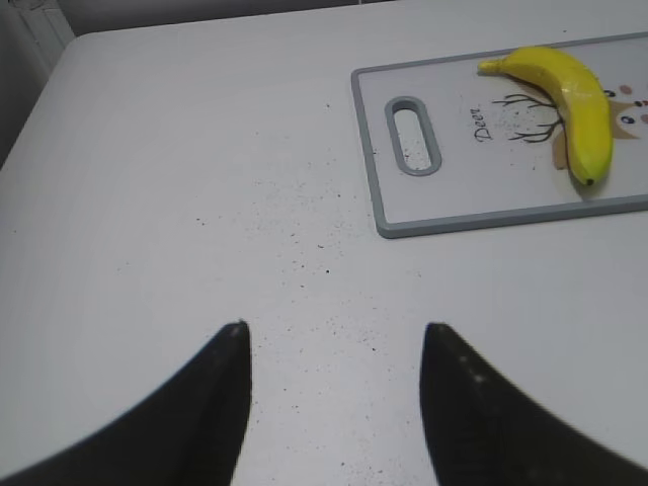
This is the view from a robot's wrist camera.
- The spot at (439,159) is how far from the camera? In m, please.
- about 0.441 m
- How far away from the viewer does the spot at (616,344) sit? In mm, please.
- about 335 mm
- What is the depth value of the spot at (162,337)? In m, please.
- about 0.368 m
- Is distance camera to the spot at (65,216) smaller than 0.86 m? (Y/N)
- Y
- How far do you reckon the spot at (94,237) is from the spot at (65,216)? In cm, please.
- about 4.4 cm
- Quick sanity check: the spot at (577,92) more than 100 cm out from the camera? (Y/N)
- N
